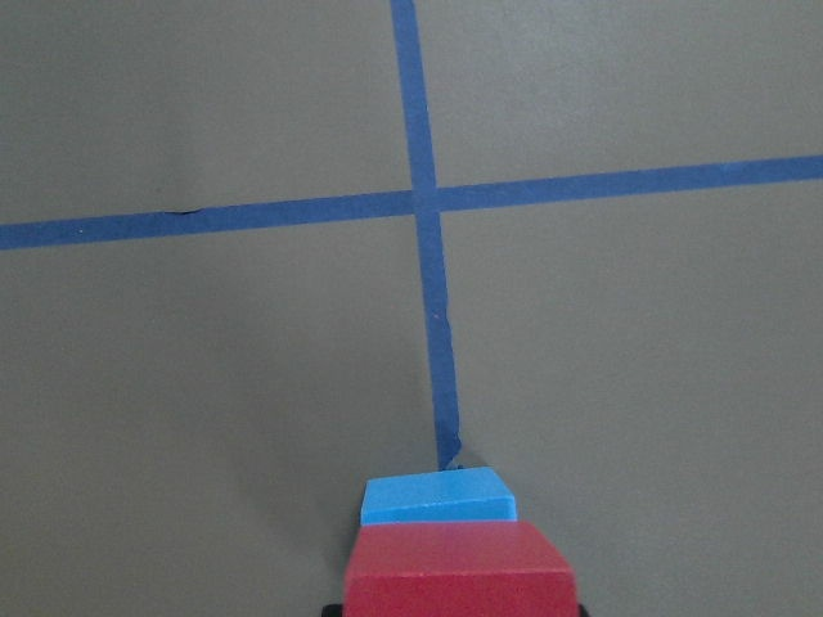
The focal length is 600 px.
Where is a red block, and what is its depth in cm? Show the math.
Position in the image: (498, 568)
Edges: (347, 569), (571, 569)
Span in pixels = 571 − 347 = 224 px
Actual span ≈ 5.3 cm
Distance from the camera = focal length × actual span / span in pixels = 600 × 5.3 / 224 = 14.2 cm
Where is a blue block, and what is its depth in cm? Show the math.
Position in the image: (476, 494)
Edges: (365, 498), (511, 493)
Span in pixels = √((511 − 365)² + (498 − 493)²) = 146 px
Actual span ≈ 4.9 cm
Distance from the camera = focal length × actual span / span in pixels = 600 × 4.9 / 146 = 20.1 cm
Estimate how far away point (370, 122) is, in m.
0.240
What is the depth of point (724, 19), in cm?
24.6
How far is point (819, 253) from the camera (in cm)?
24.2
